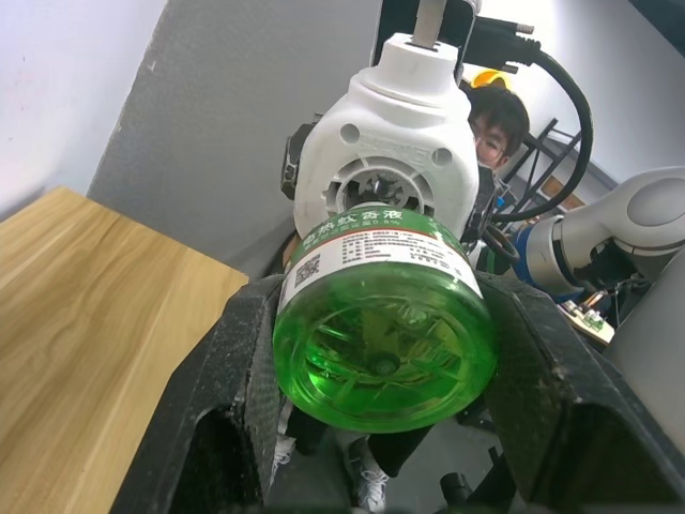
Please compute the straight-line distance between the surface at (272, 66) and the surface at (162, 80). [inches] 7.1 inches
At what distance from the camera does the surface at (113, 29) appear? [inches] 20.8 inches from the camera.
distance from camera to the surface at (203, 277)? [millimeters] 575 millimeters, roughly.
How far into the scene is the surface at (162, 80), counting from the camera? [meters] 0.691 meters, roughly.
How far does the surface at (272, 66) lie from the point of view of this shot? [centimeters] Its depth is about 69.7 centimeters.
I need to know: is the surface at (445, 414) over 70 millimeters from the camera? yes
